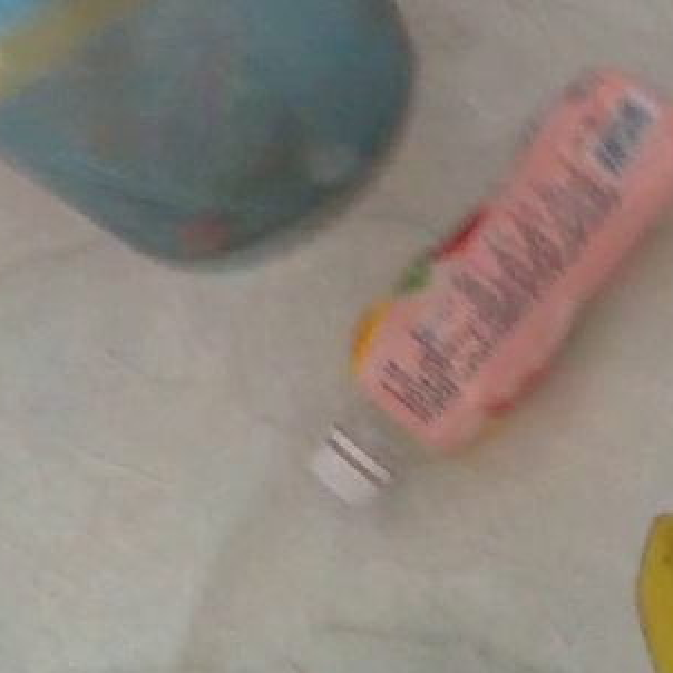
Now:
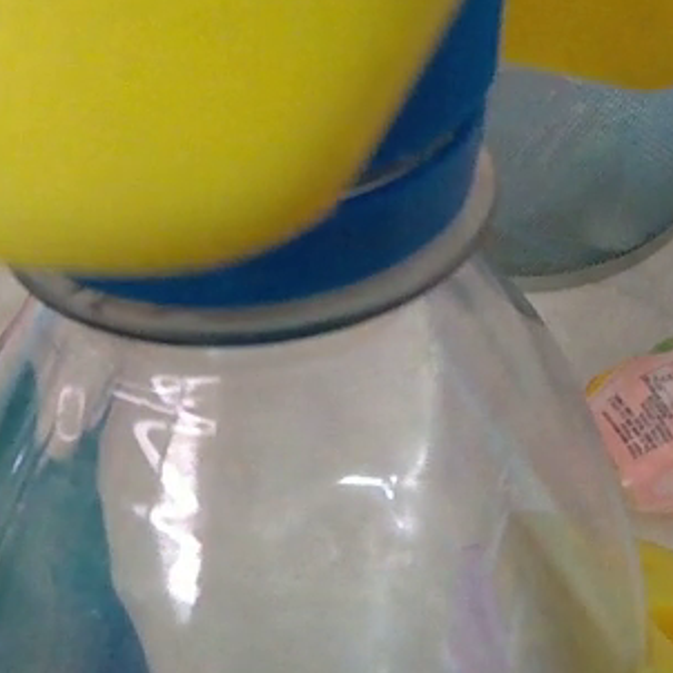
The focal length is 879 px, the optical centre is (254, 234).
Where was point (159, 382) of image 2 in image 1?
out of view
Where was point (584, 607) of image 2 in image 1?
moved
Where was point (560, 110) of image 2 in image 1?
[165, 69]
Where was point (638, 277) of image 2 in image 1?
[377, 195]
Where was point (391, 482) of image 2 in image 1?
out of view
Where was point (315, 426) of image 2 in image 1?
out of view
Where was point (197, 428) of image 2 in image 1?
out of view
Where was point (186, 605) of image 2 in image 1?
out of view
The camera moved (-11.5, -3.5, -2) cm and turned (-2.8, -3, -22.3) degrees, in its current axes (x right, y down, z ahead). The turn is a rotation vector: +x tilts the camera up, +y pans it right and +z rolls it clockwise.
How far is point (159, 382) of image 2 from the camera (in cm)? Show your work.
Match in image 1: out of view, so can't triangulate
Estimated depth ~ 6.5 cm
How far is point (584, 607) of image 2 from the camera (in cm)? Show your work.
Match in image 1: it moved, so can't triangulate
Estimated depth ~ 6.8 cm
